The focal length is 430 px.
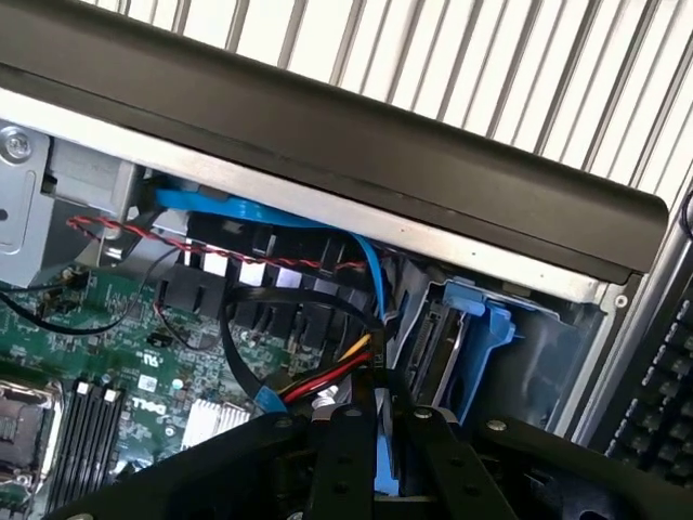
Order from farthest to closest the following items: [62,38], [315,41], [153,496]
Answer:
[315,41] > [62,38] > [153,496]

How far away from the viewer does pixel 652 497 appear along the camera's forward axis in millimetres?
75

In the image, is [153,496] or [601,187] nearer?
[153,496]

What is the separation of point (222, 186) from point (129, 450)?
286 millimetres

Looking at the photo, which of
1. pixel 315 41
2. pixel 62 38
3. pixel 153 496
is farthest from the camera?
pixel 315 41

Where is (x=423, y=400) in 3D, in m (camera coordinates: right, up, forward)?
(0.035, -0.061, 0.191)

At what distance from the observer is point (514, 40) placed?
0.309m

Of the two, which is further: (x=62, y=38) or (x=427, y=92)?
(x=427, y=92)

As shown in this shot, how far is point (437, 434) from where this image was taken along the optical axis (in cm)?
9.8

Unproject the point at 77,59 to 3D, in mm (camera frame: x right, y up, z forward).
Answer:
(-94, 72, 148)

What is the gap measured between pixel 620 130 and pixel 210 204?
0.316 m

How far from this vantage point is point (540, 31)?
0.307 m

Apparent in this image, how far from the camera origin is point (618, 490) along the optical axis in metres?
0.077

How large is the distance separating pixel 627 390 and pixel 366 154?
1.063ft

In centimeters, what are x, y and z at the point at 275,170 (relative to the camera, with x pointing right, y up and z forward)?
(-2.6, 3.4, 15.5)

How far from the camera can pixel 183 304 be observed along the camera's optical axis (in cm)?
24.1

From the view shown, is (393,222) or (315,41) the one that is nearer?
(393,222)

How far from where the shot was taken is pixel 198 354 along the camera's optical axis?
327 mm

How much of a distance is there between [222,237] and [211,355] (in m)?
0.134

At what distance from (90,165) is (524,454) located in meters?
0.236

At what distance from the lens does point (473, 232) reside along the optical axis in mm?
160

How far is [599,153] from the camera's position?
1.070ft

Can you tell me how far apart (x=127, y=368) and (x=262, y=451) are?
0.282 meters
